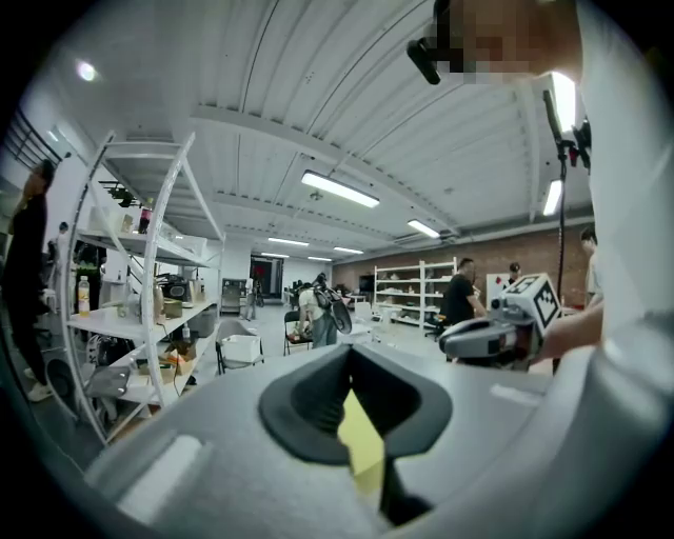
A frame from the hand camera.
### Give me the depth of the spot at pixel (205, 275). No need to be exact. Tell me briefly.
Along the camera's viewing axis, the spot at pixel (205, 275) is 422 cm out.

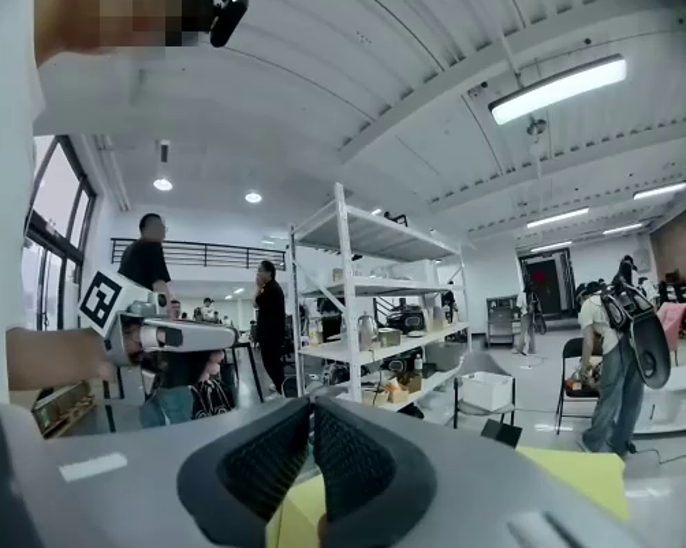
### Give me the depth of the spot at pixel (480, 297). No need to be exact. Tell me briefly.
Along the camera's viewing axis, the spot at pixel (480, 297) is 501 cm out.

